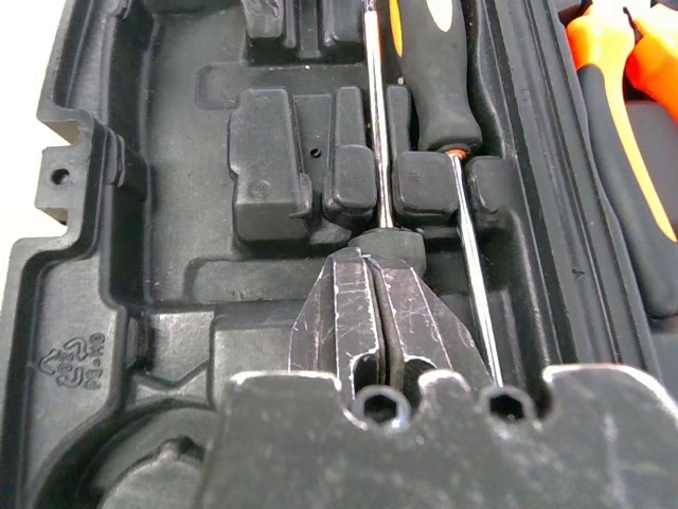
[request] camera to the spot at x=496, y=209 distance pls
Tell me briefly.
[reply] 12.3 cm or so.
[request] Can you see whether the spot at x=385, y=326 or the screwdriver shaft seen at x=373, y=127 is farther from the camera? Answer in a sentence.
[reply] That would be the screwdriver shaft seen at x=373, y=127.
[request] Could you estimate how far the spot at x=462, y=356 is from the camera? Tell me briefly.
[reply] Roughly 6.8 cm from the viewpoint.
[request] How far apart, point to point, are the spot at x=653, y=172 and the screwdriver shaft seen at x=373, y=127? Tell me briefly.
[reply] 9.1 cm or so.
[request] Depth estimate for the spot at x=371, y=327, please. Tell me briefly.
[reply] Around 7.2 cm.
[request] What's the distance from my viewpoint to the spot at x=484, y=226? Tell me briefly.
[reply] Close to 12.4 cm.
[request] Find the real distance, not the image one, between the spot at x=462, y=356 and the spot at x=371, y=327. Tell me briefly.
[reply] Approximately 1.5 cm.
